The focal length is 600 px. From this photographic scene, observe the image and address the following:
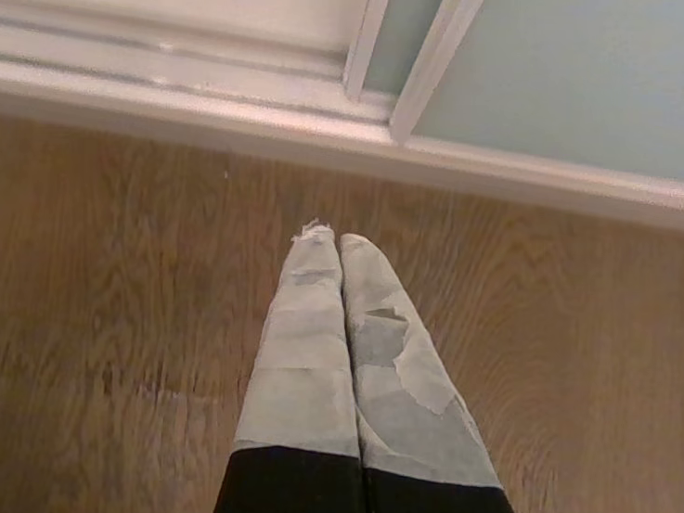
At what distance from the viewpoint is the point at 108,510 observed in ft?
1.947

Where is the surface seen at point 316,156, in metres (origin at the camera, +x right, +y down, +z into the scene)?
(-0.031, -0.115, 0.699)

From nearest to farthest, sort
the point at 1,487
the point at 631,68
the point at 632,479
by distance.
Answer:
the point at 631,68 → the point at 1,487 → the point at 632,479

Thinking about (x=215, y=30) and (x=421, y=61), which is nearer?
(x=421, y=61)

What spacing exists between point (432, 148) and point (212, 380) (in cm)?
34.3

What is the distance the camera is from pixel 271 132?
0.650 meters

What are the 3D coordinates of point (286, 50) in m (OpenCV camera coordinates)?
(-0.062, -0.223, 0.654)

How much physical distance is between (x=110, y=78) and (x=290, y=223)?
0.820 ft

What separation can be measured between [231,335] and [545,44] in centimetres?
41.2

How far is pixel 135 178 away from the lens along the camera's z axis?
0.679 metres

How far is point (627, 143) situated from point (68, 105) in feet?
1.909

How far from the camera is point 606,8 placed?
43.2 centimetres

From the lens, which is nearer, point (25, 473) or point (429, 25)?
point (429, 25)

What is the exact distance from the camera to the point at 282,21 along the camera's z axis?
25.74 inches

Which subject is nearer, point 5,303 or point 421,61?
point 421,61

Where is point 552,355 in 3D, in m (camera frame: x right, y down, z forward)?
(0.238, 0.114, 0.706)

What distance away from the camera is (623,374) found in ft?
2.336

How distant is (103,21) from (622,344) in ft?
2.250

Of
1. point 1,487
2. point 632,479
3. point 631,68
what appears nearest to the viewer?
point 631,68

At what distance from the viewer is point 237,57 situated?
645 millimetres

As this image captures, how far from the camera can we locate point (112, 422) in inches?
24.19

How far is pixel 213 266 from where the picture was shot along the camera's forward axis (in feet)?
2.198

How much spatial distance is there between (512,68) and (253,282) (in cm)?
34.3
